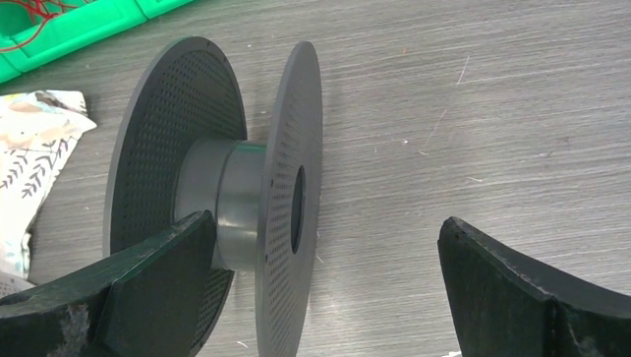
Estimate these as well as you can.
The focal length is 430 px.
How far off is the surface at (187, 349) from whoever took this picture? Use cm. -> 12.8 cm
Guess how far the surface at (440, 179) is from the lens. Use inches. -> 14.0 in
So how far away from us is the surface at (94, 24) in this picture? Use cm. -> 36.5 cm
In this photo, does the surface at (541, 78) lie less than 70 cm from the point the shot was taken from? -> Yes
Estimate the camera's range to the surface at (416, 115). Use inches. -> 14.4 in
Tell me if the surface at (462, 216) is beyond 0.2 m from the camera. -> Yes
